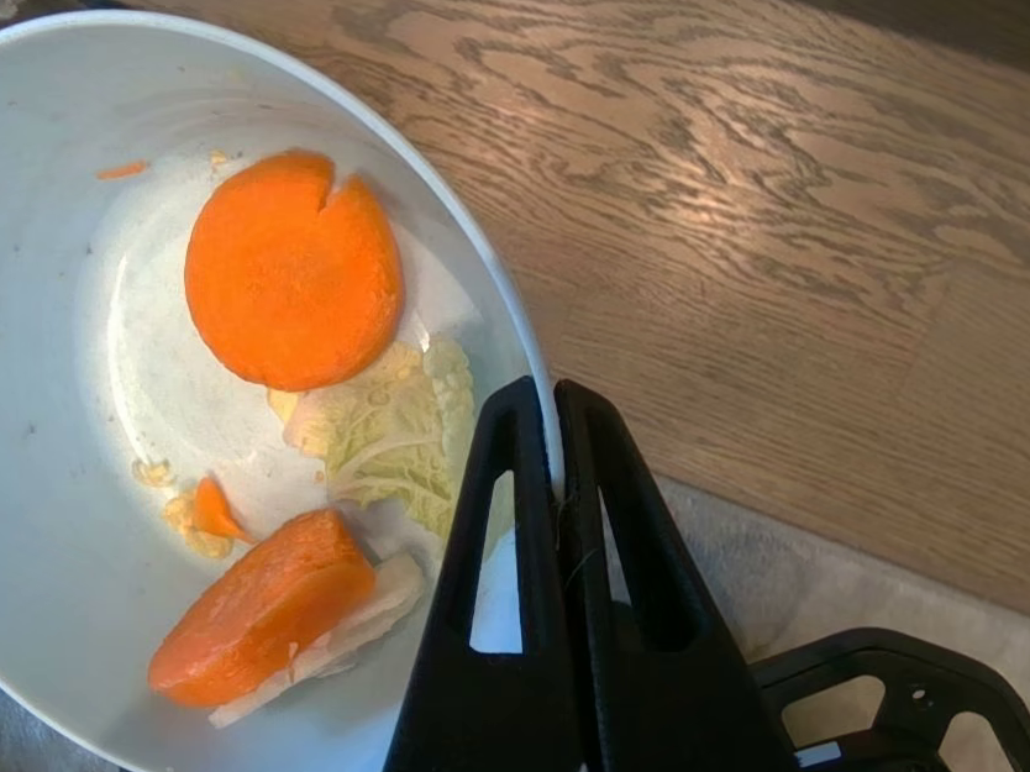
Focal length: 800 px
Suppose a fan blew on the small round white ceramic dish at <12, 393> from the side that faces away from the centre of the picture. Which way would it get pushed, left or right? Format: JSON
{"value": "right"}
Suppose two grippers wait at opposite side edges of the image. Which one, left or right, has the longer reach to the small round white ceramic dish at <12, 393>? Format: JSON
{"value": "right"}
